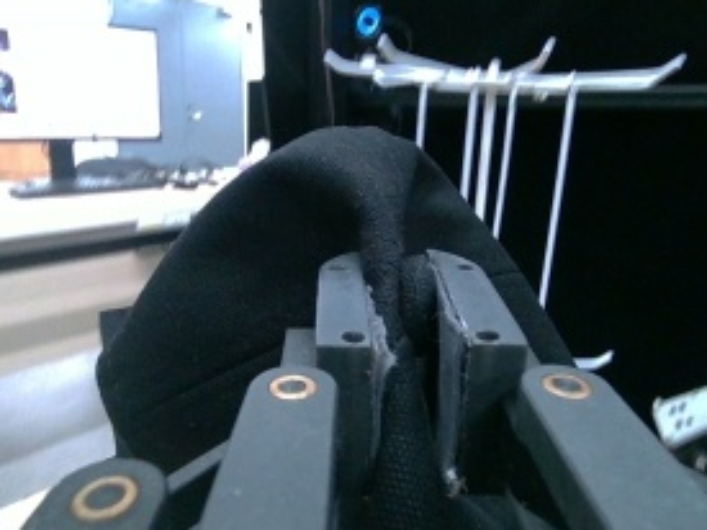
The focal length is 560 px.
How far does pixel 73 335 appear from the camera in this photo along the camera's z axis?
1.483 meters

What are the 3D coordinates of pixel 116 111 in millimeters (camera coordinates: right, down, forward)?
(-755, -488, 1755)

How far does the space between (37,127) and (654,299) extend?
5.584 ft

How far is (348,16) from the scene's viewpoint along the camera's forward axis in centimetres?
153.4

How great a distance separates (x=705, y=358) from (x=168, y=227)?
4.054ft

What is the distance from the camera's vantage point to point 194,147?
4640 mm

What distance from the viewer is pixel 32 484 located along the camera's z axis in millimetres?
1386

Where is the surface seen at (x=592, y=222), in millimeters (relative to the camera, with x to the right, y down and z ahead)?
(541, -96, 1279)

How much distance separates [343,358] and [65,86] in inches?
73.32

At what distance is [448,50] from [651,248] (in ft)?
2.236

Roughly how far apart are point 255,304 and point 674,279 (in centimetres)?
126.2

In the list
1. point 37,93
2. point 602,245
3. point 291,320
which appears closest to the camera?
point 291,320

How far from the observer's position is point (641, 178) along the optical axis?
1195 millimetres

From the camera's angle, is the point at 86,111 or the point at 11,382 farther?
the point at 11,382

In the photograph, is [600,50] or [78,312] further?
[78,312]

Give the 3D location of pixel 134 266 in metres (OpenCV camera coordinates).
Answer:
(-0.626, 0.004, 1.578)

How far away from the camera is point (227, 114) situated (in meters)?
4.673

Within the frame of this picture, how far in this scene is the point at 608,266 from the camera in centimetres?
127.5

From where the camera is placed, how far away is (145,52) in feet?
5.792

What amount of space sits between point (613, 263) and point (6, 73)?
1.665 metres

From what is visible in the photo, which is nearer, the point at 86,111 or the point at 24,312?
the point at 24,312

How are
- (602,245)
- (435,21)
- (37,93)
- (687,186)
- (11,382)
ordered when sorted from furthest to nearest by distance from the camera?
(11,382) > (37,93) > (435,21) > (602,245) > (687,186)

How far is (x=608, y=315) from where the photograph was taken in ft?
4.244
